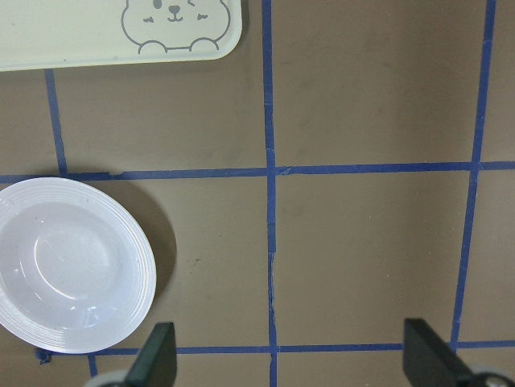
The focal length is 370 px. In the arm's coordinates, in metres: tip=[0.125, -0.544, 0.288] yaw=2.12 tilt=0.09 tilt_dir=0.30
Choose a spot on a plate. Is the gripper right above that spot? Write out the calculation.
Plate: pixel (77, 265)
Spot straight below the gripper: (275, 198)
Error right in the image ≈ -0.245 m
Error up in the image ≈ -0.081 m
Image right, in the arm's axes = (cos(yaw), sin(yaw)) = (cos(2.12), sin(2.12)) = (-0.522, 0.853)
Image up, in the arm's axes = (-sin(yaw), cos(yaw)) = (-0.853, -0.522)
Move = error right × image right + error up × image up = -0.245 × (-0.522, 0.853) + (-0.081) × (-0.853, -0.522) = (0.197, -0.167) m
Target = tip + move = (0.125, -0.544) + (0.197, -0.167) = (0.322, -0.711) m
Length of the move = √(0.197² + (-0.167)²) = 0.258 m
Lined up (within 0.02 m)? 0.258 ≥ 0.02, so no
